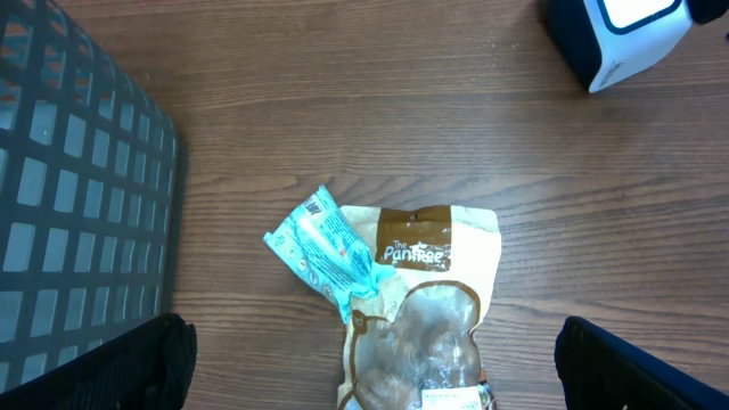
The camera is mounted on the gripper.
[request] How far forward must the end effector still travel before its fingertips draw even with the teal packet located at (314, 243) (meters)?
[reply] 0.215 meters
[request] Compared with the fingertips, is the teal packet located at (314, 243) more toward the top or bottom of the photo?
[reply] top
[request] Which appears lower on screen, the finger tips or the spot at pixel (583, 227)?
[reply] the finger tips
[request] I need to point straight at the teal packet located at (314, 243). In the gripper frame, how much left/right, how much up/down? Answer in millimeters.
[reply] 45 millimeters to the left; 105 millimeters down
